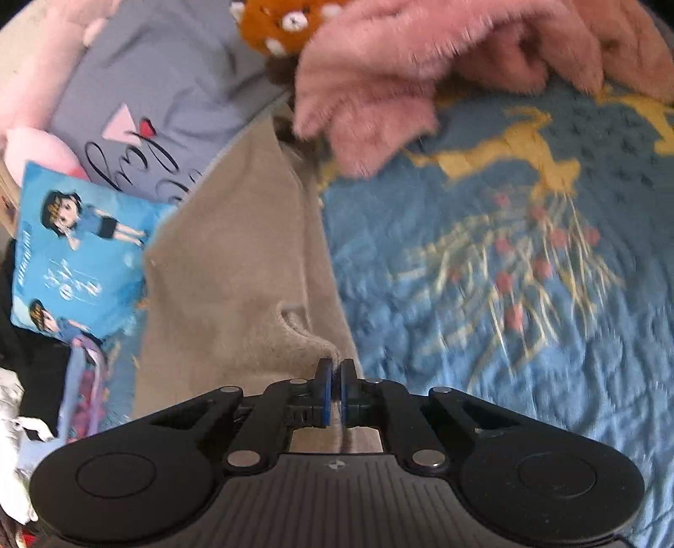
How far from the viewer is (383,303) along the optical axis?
0.193 meters

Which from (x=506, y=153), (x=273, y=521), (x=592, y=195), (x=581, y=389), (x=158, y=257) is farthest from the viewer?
(x=158, y=257)

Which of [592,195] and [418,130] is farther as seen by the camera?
[418,130]

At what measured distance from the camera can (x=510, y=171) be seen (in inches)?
6.92

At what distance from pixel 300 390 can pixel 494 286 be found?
0.394ft

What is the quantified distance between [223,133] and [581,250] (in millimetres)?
572

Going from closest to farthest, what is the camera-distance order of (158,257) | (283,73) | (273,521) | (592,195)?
1. (273,521)
2. (592,195)
3. (283,73)
4. (158,257)

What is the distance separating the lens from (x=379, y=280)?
203 mm

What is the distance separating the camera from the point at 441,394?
8.3cm

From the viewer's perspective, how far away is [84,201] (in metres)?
0.469

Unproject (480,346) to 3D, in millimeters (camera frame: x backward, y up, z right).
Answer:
(-146, -27, 73)

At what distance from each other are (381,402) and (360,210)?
0.186 meters

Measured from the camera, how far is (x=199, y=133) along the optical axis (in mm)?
497

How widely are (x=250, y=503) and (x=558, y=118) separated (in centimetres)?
27.9

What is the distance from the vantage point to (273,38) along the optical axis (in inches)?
10.98

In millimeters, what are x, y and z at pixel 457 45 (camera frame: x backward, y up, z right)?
(-148, 164, 80)

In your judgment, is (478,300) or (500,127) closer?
(478,300)

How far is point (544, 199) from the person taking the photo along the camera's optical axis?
6.04 inches

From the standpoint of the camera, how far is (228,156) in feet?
1.150

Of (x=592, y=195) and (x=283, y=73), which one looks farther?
(x=283, y=73)

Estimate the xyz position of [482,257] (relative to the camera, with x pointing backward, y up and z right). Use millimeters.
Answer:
(-165, 20, 83)

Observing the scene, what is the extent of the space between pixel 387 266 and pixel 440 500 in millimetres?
168

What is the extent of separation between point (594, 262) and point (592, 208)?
0.037m
